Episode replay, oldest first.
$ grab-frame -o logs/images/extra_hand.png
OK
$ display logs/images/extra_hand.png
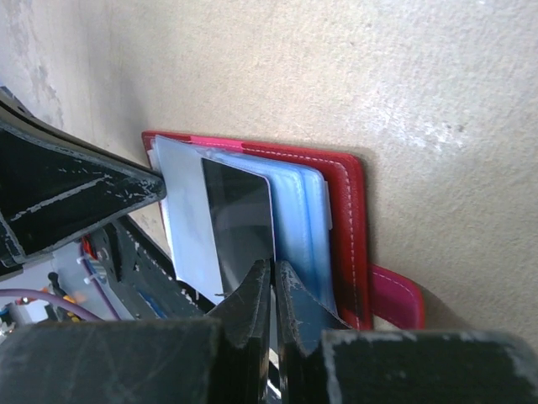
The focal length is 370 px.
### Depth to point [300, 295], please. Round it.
~0.10 m.

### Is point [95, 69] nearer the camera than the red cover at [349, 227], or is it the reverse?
The red cover at [349, 227].

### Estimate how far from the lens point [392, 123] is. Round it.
~0.10 m.

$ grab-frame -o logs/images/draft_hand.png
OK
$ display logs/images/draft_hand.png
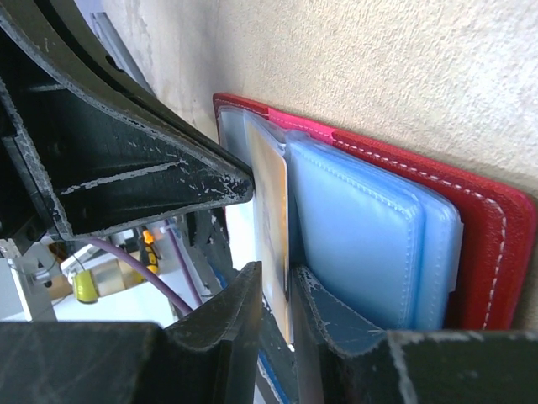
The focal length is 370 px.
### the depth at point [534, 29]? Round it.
~0.06 m.

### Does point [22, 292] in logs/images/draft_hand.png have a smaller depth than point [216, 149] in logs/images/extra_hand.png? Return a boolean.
False

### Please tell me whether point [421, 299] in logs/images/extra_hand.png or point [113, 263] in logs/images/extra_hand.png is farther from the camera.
Point [113, 263] in logs/images/extra_hand.png.

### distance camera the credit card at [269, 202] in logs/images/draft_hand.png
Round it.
~0.15 m.

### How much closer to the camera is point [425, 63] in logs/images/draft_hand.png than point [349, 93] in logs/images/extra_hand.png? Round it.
0.03 m.

